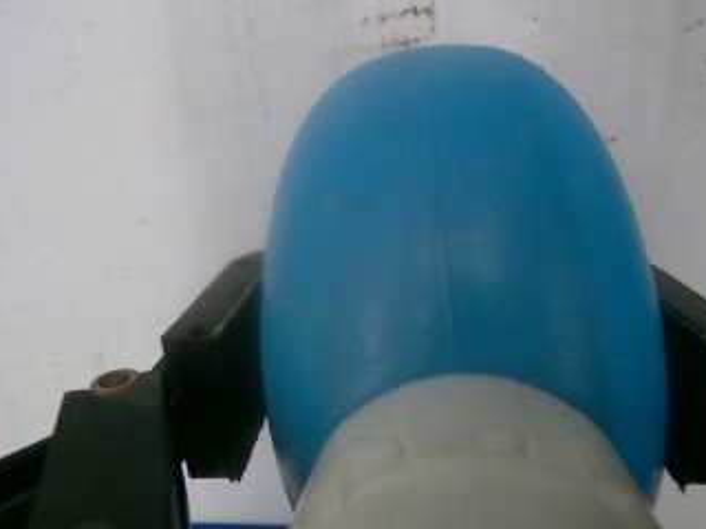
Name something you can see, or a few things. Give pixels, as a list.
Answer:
- blue plastic bottle [457,254]

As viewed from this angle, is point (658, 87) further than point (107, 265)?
No

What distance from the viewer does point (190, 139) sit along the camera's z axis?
0.221m

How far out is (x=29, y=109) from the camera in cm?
23.0

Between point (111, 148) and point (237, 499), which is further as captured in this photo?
point (237, 499)

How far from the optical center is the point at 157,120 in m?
0.221

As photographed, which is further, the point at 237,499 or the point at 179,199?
the point at 237,499

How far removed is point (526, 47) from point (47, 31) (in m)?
0.205

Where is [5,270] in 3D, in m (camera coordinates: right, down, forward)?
(-0.175, 0.003, 0.255)

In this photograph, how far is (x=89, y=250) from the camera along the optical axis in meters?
0.245

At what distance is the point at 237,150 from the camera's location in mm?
219

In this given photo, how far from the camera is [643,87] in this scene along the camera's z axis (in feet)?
0.600

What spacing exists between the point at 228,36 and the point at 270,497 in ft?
0.766

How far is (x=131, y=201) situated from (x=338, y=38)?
122 mm

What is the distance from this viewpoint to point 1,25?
8.71 inches

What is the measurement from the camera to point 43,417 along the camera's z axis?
0.278 metres

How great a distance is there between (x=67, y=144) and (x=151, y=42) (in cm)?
6.3

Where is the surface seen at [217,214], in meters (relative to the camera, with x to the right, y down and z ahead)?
(-0.063, -0.023, 0.229)
